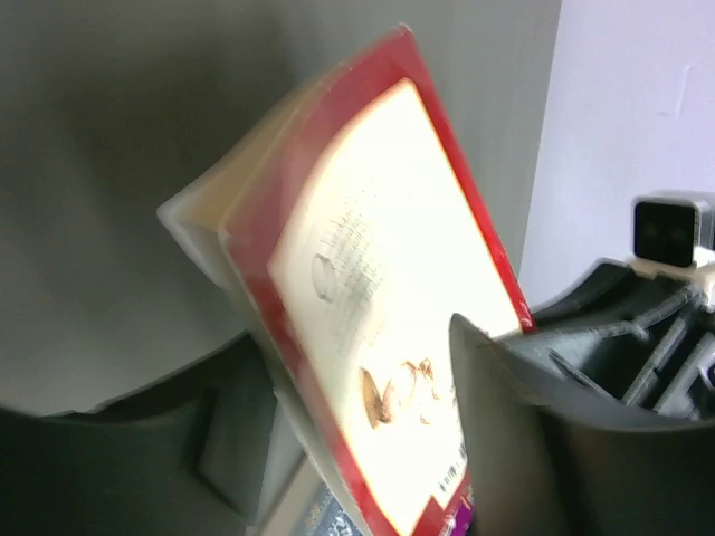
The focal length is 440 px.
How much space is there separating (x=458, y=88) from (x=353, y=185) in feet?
0.775

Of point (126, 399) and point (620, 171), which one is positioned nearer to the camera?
point (126, 399)

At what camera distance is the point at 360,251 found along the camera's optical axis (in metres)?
0.138

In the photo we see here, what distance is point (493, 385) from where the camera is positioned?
90mm

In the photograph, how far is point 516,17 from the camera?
39.3 cm

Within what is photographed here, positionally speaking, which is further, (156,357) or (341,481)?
(156,357)

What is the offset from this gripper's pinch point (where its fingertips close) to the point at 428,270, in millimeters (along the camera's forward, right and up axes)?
(18, 24, 18)

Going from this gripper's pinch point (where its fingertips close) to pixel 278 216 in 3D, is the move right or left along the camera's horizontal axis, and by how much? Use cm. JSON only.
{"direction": "left", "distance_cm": 2.2}

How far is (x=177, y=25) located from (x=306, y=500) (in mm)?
245

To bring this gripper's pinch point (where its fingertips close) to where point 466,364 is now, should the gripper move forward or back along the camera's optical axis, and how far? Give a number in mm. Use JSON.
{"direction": "back", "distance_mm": 34}

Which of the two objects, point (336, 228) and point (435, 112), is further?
point (435, 112)

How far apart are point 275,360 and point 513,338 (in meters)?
0.135

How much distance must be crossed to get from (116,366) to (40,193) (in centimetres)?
6.5

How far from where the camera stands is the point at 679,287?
0.235 m

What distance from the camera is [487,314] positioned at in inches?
7.90

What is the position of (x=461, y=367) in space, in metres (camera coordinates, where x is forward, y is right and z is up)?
(0.120, 0.027, -0.027)

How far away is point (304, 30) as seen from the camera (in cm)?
19.2

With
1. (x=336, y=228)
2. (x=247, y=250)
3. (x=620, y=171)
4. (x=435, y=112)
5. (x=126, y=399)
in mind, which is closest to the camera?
(x=126, y=399)

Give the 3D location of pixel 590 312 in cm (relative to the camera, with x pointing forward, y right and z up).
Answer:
(25.0, 13.1, -2.5)

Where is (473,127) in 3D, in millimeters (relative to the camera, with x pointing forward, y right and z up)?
(367, 93, 119)

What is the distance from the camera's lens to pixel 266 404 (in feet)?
0.383

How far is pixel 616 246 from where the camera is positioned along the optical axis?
1.945 feet

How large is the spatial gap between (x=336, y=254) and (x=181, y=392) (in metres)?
0.061

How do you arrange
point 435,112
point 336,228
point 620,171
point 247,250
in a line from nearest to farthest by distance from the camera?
point 247,250 < point 336,228 < point 435,112 < point 620,171

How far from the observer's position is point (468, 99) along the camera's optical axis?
13.63 inches

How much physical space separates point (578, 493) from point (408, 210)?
111 millimetres

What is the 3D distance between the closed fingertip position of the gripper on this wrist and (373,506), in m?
0.067
